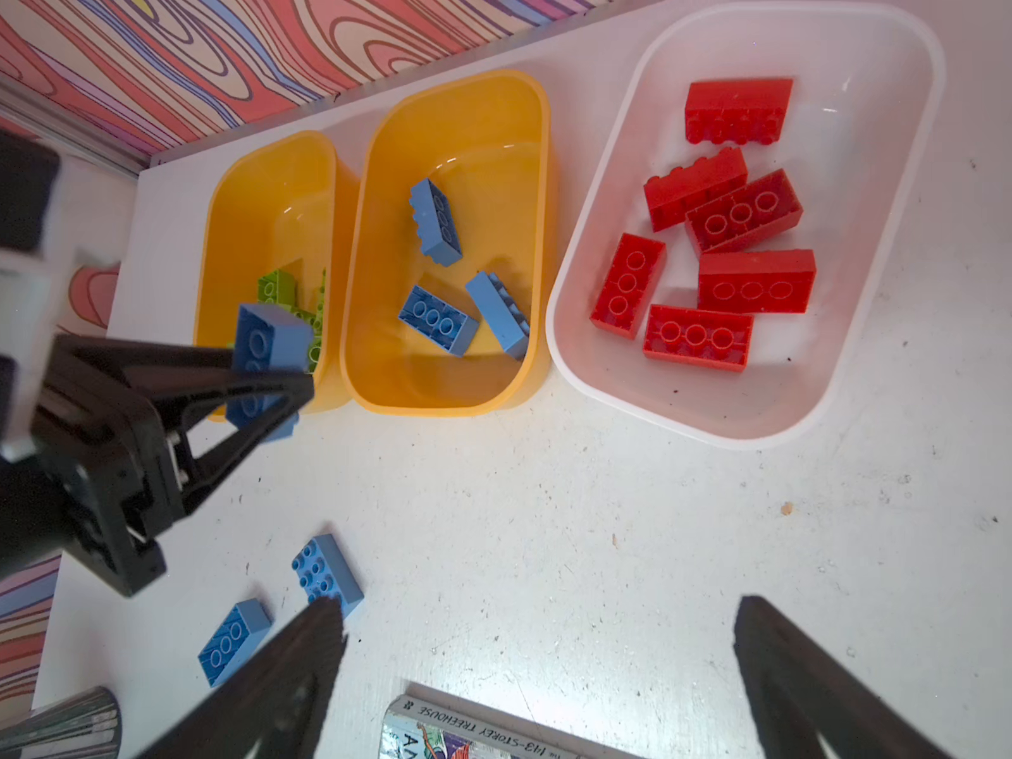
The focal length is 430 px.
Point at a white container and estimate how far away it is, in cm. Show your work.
Pixel: (863, 59)
Edge pixels: (603, 155), (886, 256)
Size in the image = sqrt((886 - 603)^2 + (256 - 155)^2) = 300 px
True size: about 16.4 cm
Distance from the camera = focal length * true size / size in the image = 430 * 16.4 / 300 = 23.5 cm
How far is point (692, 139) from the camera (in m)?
0.313
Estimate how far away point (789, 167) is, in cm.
29.2
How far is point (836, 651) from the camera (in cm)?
24.3
